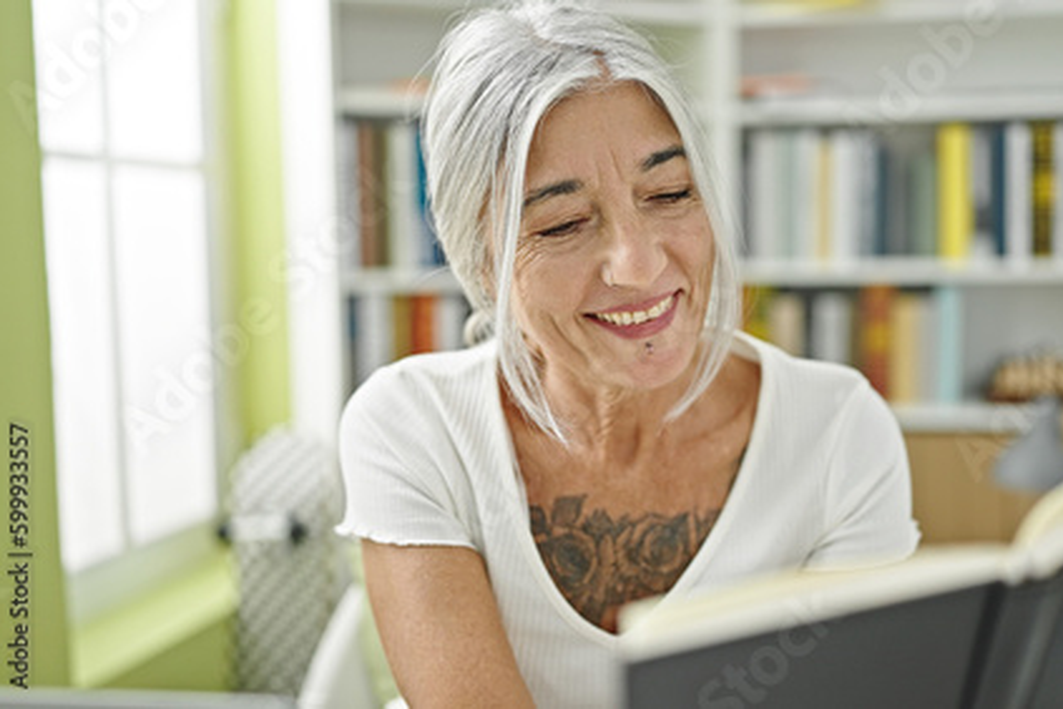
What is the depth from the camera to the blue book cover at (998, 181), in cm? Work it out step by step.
Opposite edges: (997, 123), (997, 255)
Real span across the view ≈ 16.3 cm
Span in pixels = 255 − 123 = 132 px
Focal length ≈ 1140 px
Depth = focal length × real span ÷ span in pixels = 1140 × 16.3 ÷ 132 = 140.8 cm
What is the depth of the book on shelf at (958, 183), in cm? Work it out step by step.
Opposite edges: (955, 122), (955, 260)
Real span across the view ≈ 17.2 cm
Span in pixels = 260 − 122 = 138 px
Depth = focal length × real span ÷ span in pixels = 1140 × 17.2 ÷ 138 = 142.1 cm
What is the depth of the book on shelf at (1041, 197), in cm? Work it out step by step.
Opposite edges: (1042, 121), (1044, 256)
Real span across the view ≈ 16.8 cm
Span in pixels = √((1044 − 1042)² + (256 − 121)²) = 135 px
Depth = focal length × real span ÷ span in pixels = 1140 × 16.8 ÷ 135 = 141.9 cm
